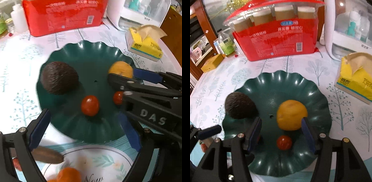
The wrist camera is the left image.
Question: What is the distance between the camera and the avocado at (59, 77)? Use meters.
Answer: 0.15m

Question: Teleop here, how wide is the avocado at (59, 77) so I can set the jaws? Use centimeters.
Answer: 7cm

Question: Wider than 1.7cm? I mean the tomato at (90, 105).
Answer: yes

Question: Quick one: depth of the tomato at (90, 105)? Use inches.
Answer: 6in

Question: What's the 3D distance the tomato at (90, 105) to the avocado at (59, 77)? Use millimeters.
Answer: 69mm

